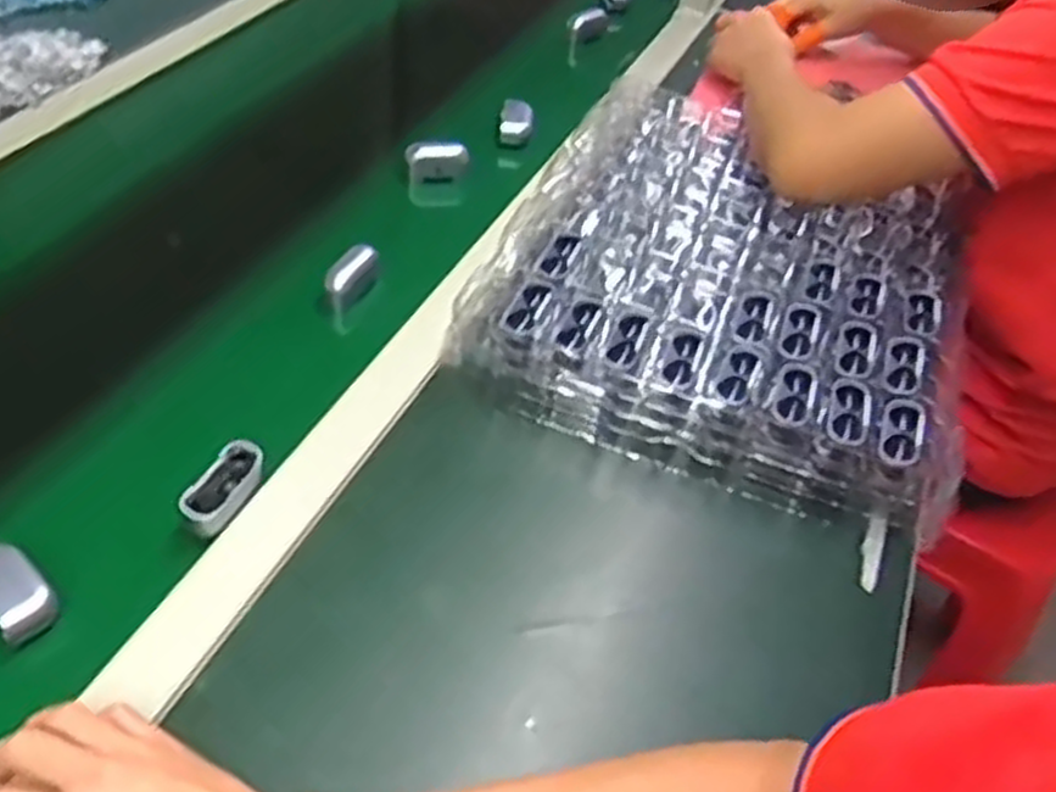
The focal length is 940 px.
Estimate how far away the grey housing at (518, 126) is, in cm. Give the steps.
Opposite edges: (516, 98), (516, 148)
Real size ≈ 4.9 cm
Apparent size = 148 − 98 = 50 px
Distance from the camera = focal length × real size ÷ apparent size = 940 × 4.9 ÷ 50 = 92.1 cm
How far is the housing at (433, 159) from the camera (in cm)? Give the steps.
Opposite edges: (405, 163), (470, 159)
Real size ≈ 5.9 cm
Apparent size = √((470 − 405)² + (163 − 159)²) = 65 px
Distance from the camera = focal length × real size ÷ apparent size = 940 × 5.9 ÷ 65 = 85.3 cm
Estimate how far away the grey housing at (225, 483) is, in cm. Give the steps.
Opposite edges: (260, 447), (189, 526)
Real size ≈ 6.4 cm
Apparent size = √((260 − 189)² + (526 − 447)²) = 106 px
Distance from the camera = focal length × real size ÷ apparent size = 940 × 6.4 ÷ 106 = 56.8 cm
